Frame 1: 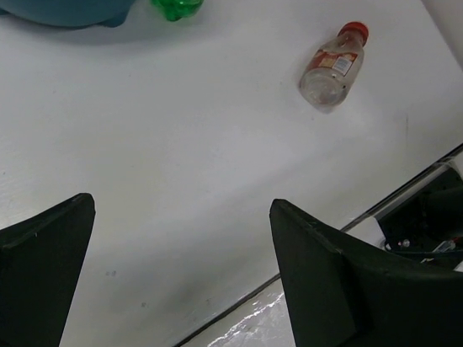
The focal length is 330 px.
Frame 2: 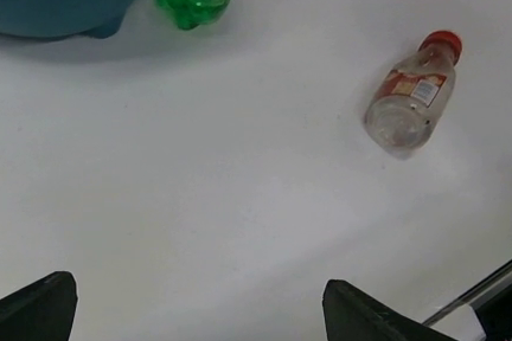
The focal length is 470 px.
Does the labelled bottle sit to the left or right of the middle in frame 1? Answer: Right.
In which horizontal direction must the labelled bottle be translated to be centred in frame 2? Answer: Left.
